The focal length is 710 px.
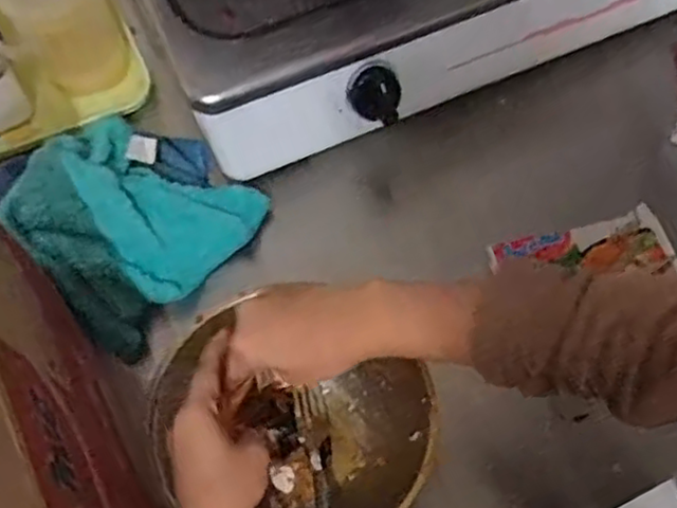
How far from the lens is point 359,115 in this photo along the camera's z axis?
2.008 ft

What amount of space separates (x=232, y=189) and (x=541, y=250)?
0.852 ft

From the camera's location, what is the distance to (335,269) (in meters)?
0.67

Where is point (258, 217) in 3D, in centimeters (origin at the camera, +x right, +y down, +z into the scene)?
(-6.5, -2.6, 62.3)

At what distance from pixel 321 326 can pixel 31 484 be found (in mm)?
176

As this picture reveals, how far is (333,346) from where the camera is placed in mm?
419

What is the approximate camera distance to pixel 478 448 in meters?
0.66

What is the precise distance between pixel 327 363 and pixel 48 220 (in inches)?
10.70

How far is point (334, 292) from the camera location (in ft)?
1.38

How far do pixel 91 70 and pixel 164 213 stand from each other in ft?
0.59

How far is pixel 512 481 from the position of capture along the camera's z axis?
25.25 inches

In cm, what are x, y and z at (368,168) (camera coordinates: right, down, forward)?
(3.0, -7.3, 66.7)

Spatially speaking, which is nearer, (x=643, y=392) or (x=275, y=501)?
(x=643, y=392)

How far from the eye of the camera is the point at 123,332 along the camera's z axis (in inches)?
23.06

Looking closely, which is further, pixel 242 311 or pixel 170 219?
pixel 170 219

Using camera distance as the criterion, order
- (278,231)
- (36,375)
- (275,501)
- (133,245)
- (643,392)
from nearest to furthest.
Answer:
(643,392) < (36,375) < (275,501) < (133,245) < (278,231)

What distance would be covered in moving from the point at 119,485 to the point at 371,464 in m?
0.18

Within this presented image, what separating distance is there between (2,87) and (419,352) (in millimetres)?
477

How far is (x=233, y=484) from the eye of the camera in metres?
0.41

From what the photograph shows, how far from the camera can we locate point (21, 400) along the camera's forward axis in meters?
0.35

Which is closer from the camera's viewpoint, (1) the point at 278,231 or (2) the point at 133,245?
(2) the point at 133,245

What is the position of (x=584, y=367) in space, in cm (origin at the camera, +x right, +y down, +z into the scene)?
(12.6, 5.8, 34.5)

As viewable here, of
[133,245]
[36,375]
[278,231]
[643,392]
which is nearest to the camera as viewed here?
[643,392]
